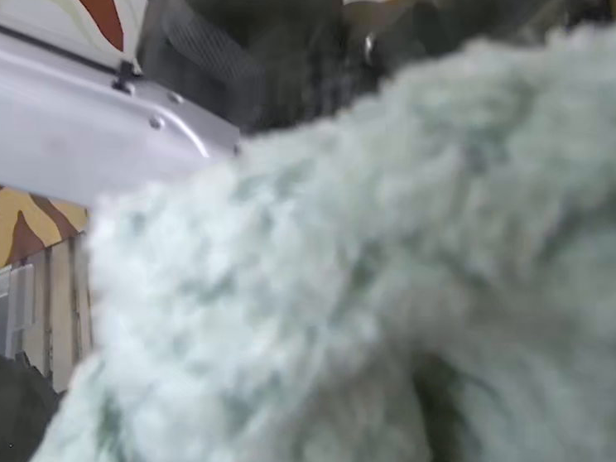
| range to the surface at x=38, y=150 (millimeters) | 212 |
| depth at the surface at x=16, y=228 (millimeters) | 660 |
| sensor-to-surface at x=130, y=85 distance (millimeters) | 220 |
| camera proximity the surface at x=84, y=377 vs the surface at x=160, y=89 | surface at x=84, y=377 |
